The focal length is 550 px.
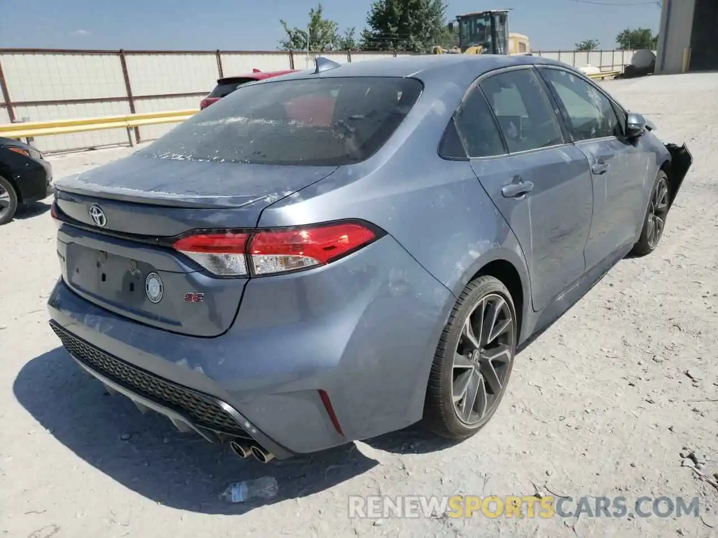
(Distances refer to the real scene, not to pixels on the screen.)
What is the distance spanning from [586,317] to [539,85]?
1.54 m

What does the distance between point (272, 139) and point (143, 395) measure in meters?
1.20

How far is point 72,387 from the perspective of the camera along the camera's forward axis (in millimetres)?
3145

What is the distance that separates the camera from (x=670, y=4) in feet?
102

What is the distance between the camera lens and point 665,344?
10.7 ft

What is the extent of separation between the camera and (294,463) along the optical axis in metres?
2.50

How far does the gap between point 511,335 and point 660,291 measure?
6.20 ft

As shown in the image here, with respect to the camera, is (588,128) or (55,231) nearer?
(588,128)

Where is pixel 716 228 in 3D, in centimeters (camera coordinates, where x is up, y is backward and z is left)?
(38, -517, -333)

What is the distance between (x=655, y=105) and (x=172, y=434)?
57.3ft

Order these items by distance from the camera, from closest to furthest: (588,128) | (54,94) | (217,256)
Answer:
(217,256), (588,128), (54,94)

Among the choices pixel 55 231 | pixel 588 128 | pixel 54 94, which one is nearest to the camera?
pixel 588 128

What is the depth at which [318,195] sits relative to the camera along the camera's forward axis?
74.8 inches

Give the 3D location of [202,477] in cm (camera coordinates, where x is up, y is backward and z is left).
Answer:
(-91, -243, 69)

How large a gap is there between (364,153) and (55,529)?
1.89 meters

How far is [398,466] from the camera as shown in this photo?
7.98 feet

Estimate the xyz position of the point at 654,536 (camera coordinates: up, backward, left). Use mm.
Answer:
(-971, -2010, -1070)

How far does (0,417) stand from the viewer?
2887 millimetres

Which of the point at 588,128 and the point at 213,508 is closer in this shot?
the point at 213,508

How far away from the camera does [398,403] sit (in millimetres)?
2121

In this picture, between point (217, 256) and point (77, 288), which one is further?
point (77, 288)

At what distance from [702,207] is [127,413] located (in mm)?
5871

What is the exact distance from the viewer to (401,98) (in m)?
2.43
